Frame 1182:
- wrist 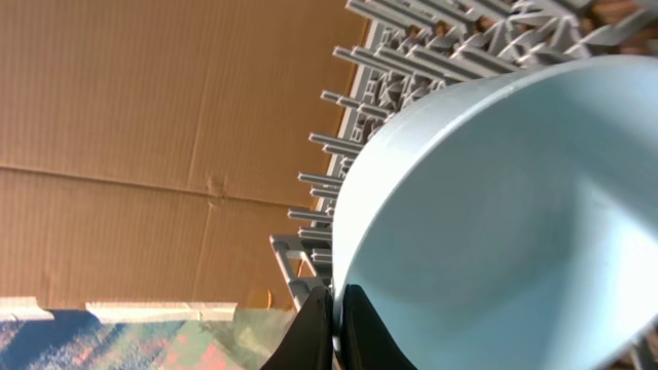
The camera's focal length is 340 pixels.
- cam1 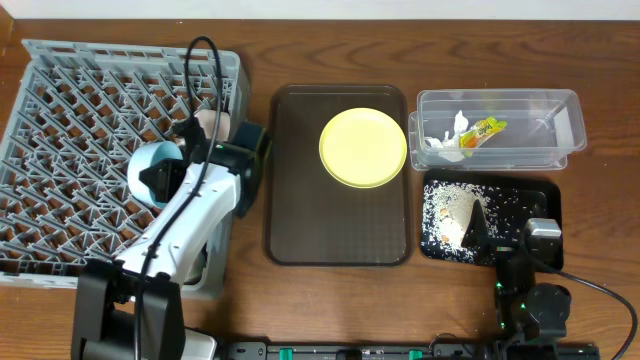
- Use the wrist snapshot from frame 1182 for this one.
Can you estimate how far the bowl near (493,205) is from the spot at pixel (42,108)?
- The distance is about 20.6 inches.
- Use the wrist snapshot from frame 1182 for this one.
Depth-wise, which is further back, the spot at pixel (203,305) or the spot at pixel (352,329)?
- Looks like the spot at pixel (203,305).
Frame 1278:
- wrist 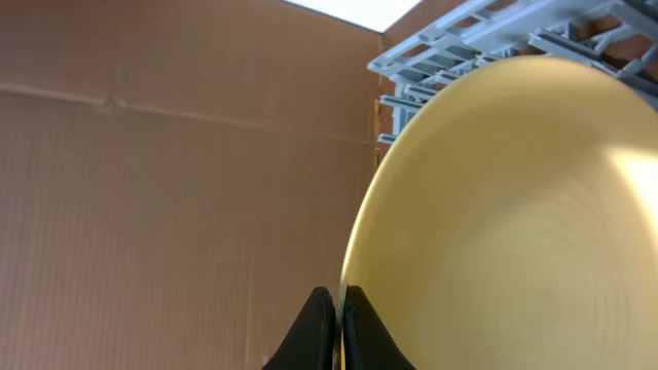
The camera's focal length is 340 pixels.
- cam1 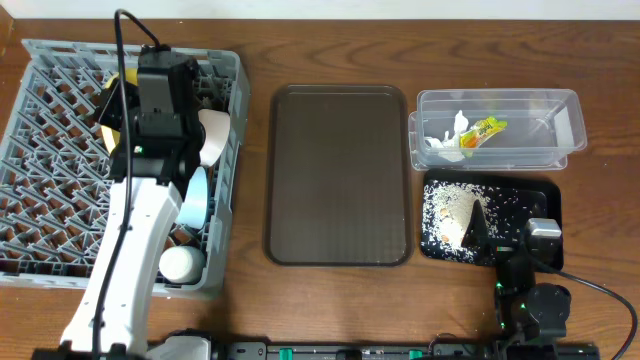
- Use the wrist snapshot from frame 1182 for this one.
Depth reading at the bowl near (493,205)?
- It's about 5.7 inches away.
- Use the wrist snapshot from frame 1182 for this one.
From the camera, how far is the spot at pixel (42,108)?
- Depth: 16.4 inches.
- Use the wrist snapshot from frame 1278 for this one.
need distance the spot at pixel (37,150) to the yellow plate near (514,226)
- Looks like 20.0 inches.
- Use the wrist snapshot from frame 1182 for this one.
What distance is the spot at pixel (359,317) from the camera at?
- 2.8 inches.
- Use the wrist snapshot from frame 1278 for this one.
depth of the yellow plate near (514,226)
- About 5.4 inches.
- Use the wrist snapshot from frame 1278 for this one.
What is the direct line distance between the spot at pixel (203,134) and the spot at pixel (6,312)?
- It comes to 12.1 inches.
